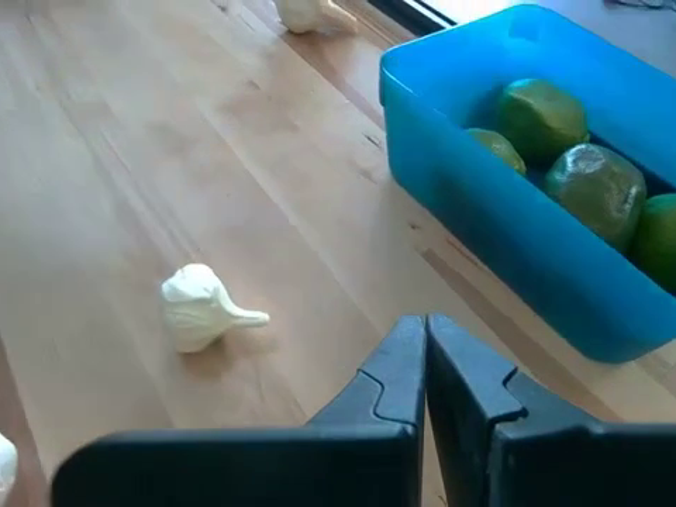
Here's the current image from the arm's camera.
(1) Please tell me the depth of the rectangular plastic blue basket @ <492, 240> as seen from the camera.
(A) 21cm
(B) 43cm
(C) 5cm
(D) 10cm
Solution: (A)
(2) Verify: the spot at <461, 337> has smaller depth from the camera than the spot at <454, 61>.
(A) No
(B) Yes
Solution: (B)
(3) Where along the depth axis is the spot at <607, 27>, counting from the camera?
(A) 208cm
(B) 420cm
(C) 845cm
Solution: (A)
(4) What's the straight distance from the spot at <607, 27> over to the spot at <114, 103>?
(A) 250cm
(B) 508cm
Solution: (A)
